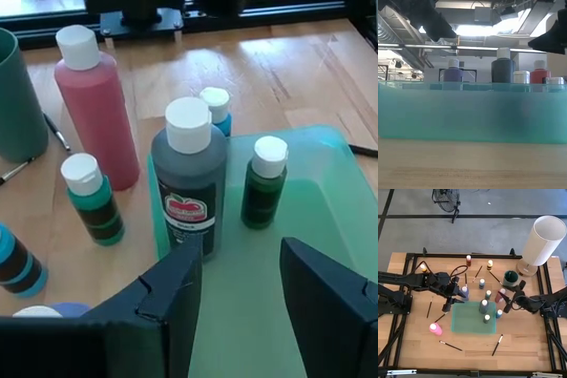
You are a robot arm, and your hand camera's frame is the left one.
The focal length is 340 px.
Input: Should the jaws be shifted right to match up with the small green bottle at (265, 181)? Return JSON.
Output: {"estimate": true}
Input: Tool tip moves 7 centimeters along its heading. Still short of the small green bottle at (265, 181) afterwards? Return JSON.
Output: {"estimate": true}
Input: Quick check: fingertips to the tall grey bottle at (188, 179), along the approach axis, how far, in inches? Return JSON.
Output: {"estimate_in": 3.9}
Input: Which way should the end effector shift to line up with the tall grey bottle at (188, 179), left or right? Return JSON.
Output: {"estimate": "left"}
